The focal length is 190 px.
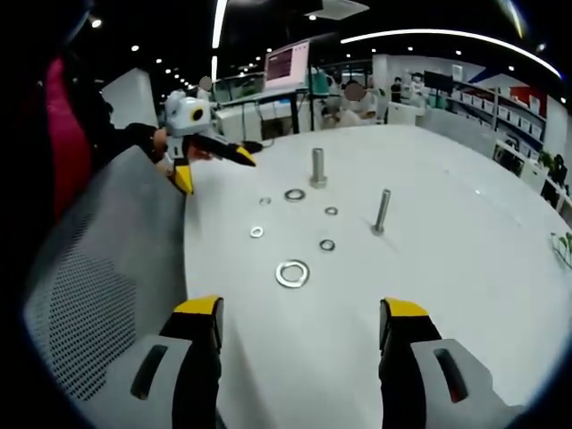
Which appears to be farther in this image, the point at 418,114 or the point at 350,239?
the point at 418,114

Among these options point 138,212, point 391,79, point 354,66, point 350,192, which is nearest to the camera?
point 138,212

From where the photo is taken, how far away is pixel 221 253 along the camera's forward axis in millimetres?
223

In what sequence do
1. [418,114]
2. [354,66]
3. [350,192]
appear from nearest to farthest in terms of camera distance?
1. [350,192]
2. [418,114]
3. [354,66]

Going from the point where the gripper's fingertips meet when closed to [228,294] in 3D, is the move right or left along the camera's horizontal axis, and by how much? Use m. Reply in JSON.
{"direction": "left", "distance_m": 0.070}

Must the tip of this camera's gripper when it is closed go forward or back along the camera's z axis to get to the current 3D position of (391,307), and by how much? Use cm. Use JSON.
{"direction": "back", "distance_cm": 4.3}

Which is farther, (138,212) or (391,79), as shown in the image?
(391,79)

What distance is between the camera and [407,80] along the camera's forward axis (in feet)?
8.781

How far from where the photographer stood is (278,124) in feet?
6.695

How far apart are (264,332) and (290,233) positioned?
128mm

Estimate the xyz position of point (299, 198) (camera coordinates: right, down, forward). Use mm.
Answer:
(12, -32, 303)

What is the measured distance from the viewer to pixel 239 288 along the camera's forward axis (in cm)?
18.2

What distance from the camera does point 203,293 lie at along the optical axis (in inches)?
6.97

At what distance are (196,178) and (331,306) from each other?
0.424m

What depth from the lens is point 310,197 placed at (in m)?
0.303

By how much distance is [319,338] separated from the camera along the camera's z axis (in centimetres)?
13.5

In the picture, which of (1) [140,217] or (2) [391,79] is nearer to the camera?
(1) [140,217]

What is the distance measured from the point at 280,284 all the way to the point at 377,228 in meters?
0.137

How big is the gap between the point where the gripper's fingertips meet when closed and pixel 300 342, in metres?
0.043

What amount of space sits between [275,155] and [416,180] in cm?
35.2

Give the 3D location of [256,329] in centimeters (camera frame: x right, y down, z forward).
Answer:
(-3.2, 9.8, 14.6)

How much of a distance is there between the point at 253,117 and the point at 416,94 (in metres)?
3.401

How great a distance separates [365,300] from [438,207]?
0.743 ft

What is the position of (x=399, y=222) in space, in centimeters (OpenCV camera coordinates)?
(15.2, 0.5, 23.8)

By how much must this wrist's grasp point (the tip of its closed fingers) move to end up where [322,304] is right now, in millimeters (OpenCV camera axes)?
(23, 18, 36)

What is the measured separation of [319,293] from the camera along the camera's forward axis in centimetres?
17.1

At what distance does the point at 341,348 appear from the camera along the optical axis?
126mm
